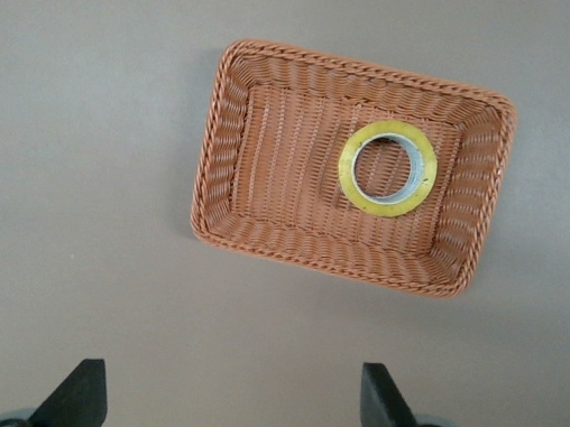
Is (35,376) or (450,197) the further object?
(35,376)

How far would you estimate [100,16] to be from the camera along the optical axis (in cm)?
55.0

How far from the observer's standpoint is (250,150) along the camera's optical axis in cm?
56.6

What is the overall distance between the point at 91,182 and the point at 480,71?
0.524m

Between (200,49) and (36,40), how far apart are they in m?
0.218

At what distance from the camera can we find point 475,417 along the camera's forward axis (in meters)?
0.611

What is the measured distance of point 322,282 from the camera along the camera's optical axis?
59.1 centimetres

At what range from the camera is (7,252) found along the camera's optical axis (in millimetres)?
590

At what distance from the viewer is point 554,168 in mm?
569

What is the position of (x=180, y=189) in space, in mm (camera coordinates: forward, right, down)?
(577, -141, -31)

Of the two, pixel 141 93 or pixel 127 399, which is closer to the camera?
pixel 141 93

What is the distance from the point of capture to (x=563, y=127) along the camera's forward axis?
1.846 feet

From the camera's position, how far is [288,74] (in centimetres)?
53.0

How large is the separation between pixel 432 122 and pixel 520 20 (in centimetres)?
15.8

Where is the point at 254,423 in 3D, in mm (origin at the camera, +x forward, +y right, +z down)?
(616, -45, 302)

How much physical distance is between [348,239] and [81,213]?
36.5 centimetres

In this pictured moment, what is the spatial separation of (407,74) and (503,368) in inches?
16.31

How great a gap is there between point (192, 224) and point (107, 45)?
26.4 cm

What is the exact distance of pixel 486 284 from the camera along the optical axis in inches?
23.17

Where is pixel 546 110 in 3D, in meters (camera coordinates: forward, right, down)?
(0.560, 0.327, -0.129)

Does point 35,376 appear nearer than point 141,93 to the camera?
No
